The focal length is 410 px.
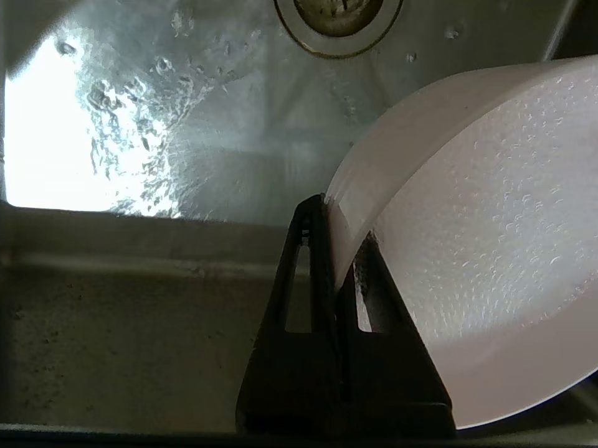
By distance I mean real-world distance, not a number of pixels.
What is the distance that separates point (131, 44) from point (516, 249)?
0.287m

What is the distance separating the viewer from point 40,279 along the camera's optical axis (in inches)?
12.44

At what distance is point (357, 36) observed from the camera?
355 mm

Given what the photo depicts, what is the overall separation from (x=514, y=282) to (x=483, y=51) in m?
0.297

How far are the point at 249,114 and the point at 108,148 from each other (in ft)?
0.387

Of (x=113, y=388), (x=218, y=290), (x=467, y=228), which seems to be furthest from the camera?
(x=218, y=290)

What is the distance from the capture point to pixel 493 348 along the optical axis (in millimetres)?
181

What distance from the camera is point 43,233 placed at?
0.324 m

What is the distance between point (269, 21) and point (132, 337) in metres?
0.266

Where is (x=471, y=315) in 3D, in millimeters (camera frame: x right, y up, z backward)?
(77, -41, -183)

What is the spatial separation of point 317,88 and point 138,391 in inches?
10.94

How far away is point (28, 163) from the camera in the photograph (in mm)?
303

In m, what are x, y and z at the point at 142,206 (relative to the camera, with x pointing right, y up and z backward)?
(-0.134, 0.015, -0.343)

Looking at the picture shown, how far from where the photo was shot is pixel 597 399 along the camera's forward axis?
0.329 metres

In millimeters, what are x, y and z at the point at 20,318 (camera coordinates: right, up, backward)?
(-197, -67, -277)

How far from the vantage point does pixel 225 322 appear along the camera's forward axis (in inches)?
12.88

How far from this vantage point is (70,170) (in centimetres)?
31.4

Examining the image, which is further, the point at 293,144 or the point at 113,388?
the point at 293,144

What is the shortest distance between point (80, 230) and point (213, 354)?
157 mm

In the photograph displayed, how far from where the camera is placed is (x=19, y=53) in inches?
10.83

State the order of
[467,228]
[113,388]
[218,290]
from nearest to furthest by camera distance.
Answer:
1. [467,228]
2. [113,388]
3. [218,290]

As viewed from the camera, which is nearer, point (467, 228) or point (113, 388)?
point (467, 228)

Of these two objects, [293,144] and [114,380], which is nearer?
[114,380]
